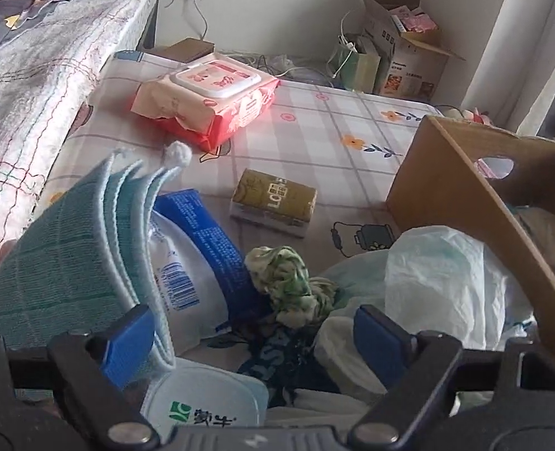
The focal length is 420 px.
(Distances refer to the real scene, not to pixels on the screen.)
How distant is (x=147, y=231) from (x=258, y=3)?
192.5 centimetres

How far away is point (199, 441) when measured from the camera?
59 mm

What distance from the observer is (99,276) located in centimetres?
17.7

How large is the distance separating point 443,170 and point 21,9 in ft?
2.690

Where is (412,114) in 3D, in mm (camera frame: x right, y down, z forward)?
(237, -191, 683)

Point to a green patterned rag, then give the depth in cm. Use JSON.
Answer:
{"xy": [289, 281], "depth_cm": 26.6}

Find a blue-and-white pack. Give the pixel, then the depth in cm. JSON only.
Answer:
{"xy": [194, 264], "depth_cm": 28.7}

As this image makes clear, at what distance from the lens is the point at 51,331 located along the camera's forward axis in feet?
0.599

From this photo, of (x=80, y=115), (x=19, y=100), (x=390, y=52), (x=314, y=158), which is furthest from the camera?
(x=390, y=52)

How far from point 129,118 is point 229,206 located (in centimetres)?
18.1

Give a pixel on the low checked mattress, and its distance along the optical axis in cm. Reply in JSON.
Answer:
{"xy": [323, 113], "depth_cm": 60.4}

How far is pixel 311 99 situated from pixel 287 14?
4.826ft

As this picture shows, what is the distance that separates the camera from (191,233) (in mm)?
306

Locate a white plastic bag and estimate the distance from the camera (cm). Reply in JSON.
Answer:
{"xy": [440, 275], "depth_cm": 24.2}

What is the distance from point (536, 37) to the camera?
1437 millimetres

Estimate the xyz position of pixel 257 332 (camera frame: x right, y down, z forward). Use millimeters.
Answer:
(-14, 79, 304)

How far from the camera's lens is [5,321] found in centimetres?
18.2

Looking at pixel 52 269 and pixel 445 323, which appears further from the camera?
pixel 445 323

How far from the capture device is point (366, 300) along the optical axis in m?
0.249

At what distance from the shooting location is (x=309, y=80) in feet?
5.979

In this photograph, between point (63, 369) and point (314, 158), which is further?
point (314, 158)

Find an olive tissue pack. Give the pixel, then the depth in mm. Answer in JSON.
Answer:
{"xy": [273, 203], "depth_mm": 384}
